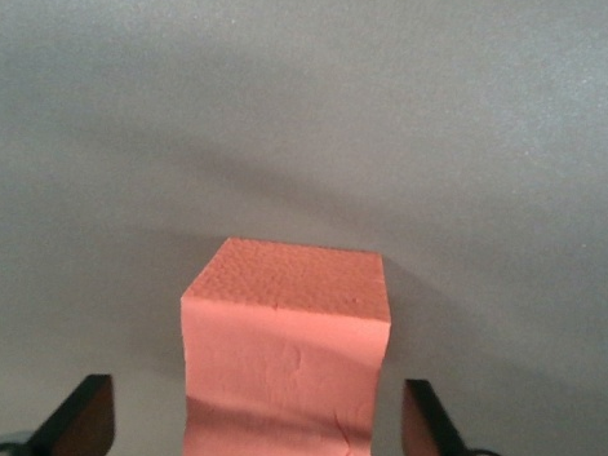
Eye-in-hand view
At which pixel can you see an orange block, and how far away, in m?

(x=284, y=368), 0.14 metres

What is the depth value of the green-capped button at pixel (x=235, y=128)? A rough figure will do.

I can't answer that: there isn't a green-capped button in the photo.

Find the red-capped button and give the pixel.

I can't see the red-capped button here.

